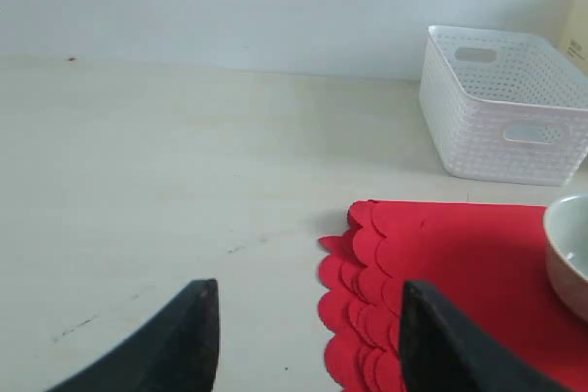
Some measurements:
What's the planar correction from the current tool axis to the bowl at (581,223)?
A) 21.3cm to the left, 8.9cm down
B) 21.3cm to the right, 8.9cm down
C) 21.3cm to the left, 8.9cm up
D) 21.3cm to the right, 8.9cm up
B
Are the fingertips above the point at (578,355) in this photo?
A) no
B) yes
B
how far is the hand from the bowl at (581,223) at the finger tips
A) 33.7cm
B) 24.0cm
A
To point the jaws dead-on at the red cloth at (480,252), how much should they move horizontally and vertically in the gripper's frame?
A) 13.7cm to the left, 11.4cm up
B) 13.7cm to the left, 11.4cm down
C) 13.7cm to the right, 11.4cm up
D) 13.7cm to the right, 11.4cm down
D
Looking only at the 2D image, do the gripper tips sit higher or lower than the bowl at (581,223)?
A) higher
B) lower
B
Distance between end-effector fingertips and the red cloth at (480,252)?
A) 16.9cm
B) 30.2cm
B
